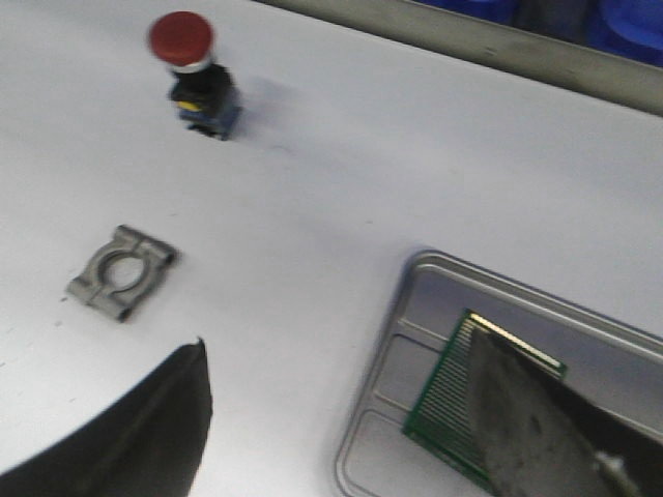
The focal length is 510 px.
Relative to the hand, does the grey metal tray at pixel (613, 361) fall on the left or right?

My answer: right.

Would a 80 millimeters advance of the TCP along its approach vector fall short of the grey metal tray at pixel (613, 361)? Answer yes or no.

yes

